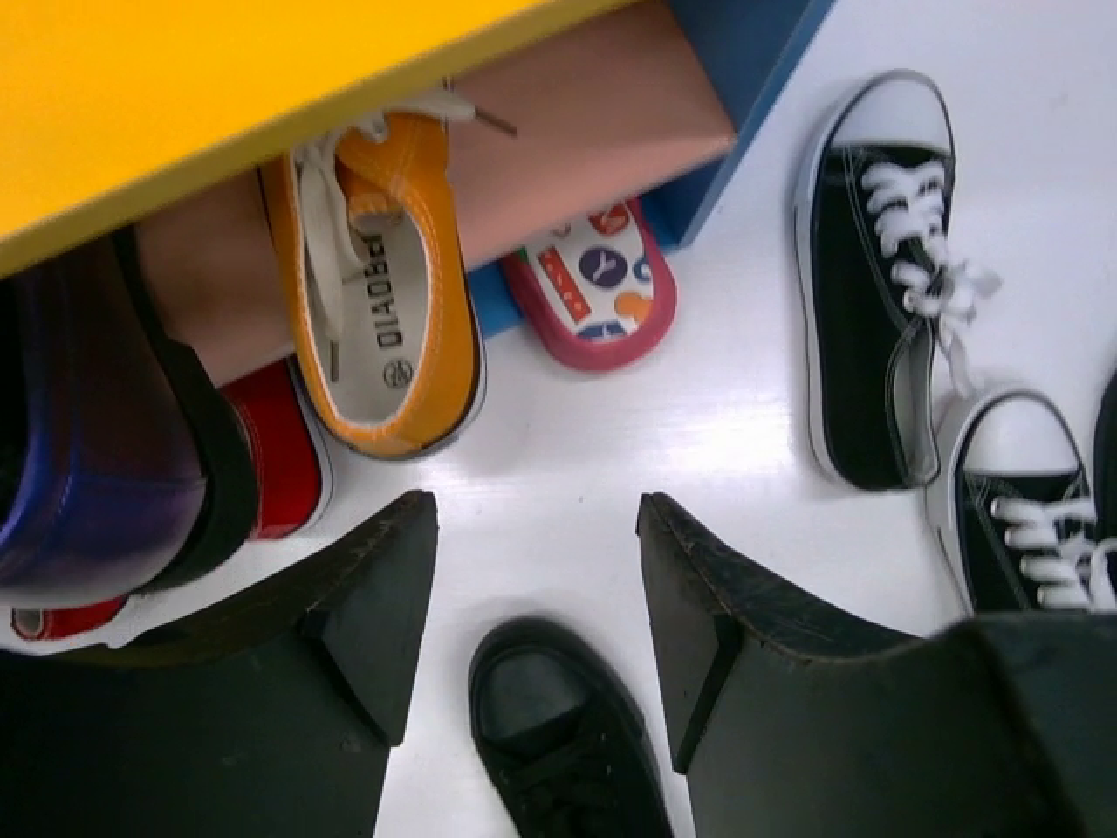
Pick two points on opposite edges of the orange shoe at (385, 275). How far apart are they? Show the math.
Physical span ≈ 5.9 cm
Edges: (283, 279), (463, 273)
Span in the image = √((463 - 283)² + (279 - 273)²) = 180 px
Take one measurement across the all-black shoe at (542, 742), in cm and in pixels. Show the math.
Physical span ≈ 8.9 cm
Edges: (482, 760), (639, 714)
Span in the image = √((639 - 482)² + (760 - 714)²) = 164 px
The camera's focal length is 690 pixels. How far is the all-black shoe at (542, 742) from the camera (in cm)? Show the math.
Distance from the camera = focal length · physical span / span in the image = 690 · 8.9 / 164 = 37.4 cm
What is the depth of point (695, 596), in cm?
8.8
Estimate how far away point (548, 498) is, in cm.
41.3
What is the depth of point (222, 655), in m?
0.063
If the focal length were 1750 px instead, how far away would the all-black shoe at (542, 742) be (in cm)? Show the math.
Distance from the camera = focal length · physical span / span in the image = 1750 · 8.9 / 164 = 95.0 cm
